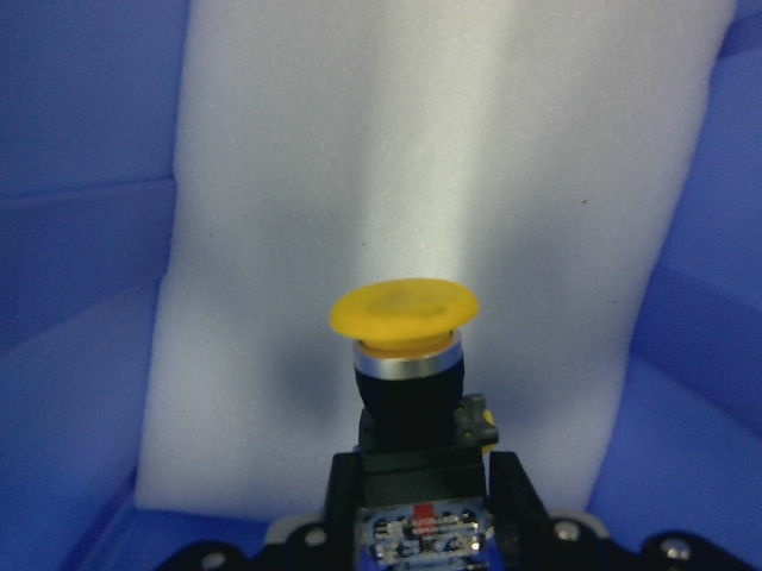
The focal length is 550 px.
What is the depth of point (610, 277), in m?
0.201
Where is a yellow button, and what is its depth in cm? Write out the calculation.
Pixel: (398, 315)
Edge pixels: (331, 316), (473, 316)
Size in pixels = 473 - 331 = 142 px
Actual size ~ 3.9 cm
Depth = focal length * actual size / size in pixels = 550 * 3.9 / 142 = 15.1 cm
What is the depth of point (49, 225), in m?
0.119
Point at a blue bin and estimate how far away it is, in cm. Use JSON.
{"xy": [88, 68], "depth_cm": 12.5}
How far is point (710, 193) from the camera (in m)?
0.180
